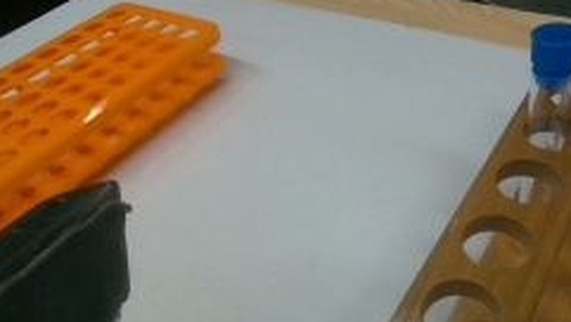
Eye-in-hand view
[request] How much more distant from the viewpoint is the spot at <543, 157> than the spot at <524, 299> (millimetres)?
[reply] 38
[request] How much more distant from the viewpoint is the spot at <200, 1> than the spot at <451, 140> (millimetres)?
[reply] 233
[request] How much more distant from the viewpoint is the spot at <69, 58> than the spot at <465, 235> (millimetres)?
[reply] 238
[request] How far does the spot at <541, 230> sit from the spot at <543, 157> (millimetres)?
[reply] 34
[request] I want to know how far the spot at <541, 230> is from the camera. Use millimetres.
[reply] 158
